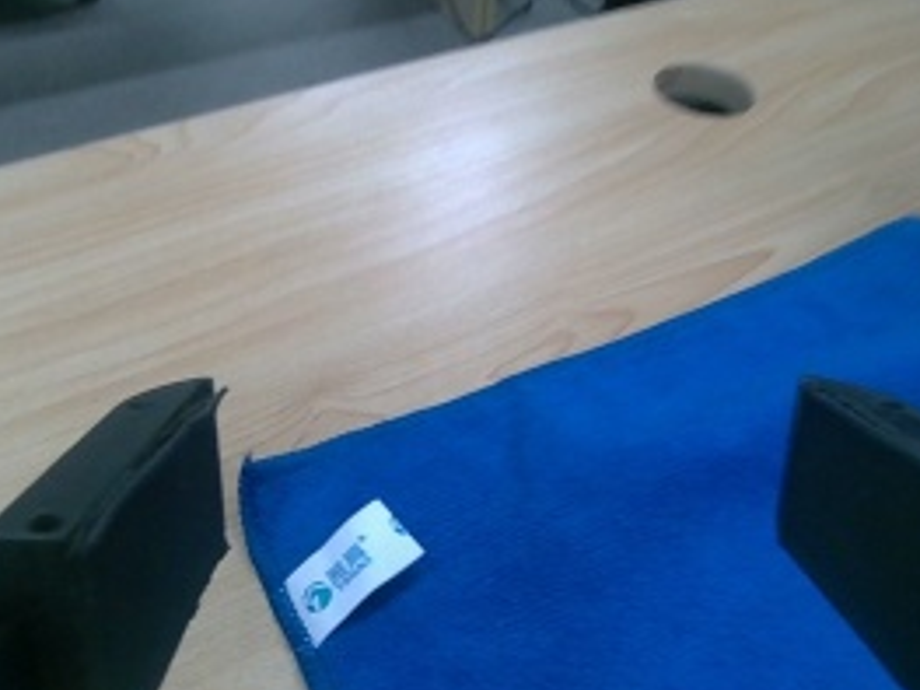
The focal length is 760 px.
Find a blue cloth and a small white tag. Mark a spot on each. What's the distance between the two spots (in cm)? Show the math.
Blue cloth: at (606, 649), depth ≈ 19.1 cm
Small white tag: at (372, 548), depth ≈ 19.5 cm
Difference in the image plane ≈ 6.4 cm
Depth difference = 19.5 − 19.1 = 0.4 cm
Straight-line distance = √(difference in the image plane² + depth difference²) = √(6.4² + 0.4²) = 6.4 cm
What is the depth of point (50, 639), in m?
0.07
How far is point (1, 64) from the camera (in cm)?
143.7
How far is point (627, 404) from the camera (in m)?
0.24
